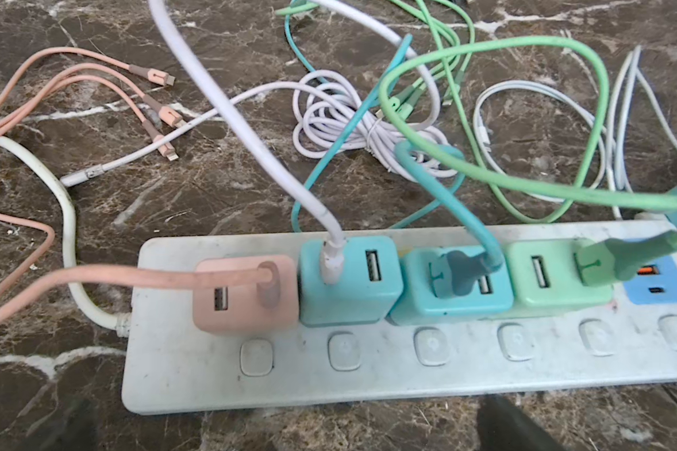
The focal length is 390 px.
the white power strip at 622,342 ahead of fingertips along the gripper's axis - 0.08 meters.
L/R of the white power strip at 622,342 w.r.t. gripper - Right.
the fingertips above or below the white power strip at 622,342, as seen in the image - Below.
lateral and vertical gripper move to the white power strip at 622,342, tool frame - Right by 0.17 meters, then down by 0.05 meters.
